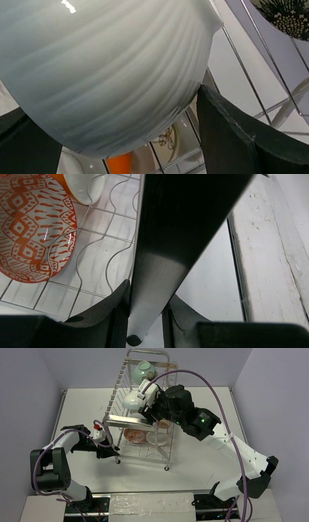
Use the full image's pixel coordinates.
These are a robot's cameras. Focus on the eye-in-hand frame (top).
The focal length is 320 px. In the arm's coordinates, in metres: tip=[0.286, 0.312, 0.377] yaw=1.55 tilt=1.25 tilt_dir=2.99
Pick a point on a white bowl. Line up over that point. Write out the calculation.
White bowl: at (88, 13)
Spot straight below the gripper: (131, 91)
Error right in the image ≈ -0.032 m
Error up in the image ≈ 0.007 m
Image right, in the arm's axes = (cos(yaw), sin(yaw)) = (cos(1.55), sin(1.55)) = (0.021, 1.000)
Image up, in the arm's axes = (-sin(yaw), cos(yaw)) = (-1.000, 0.021)
Move = error right × image right + error up × image up = -0.032 × (0.021, 1.000) + 0.007 × (-1.000, 0.021) = (-0.008, -0.032) m
Target = tip + move = (0.286, 0.312) + (-0.008, -0.032) = (0.278, 0.280) m
Length of the move = √((-0.008)² + (-0.032)²) = 0.033 m
Lined up already (within 0.02 m)? 0.033 ≥ 0.02, so no
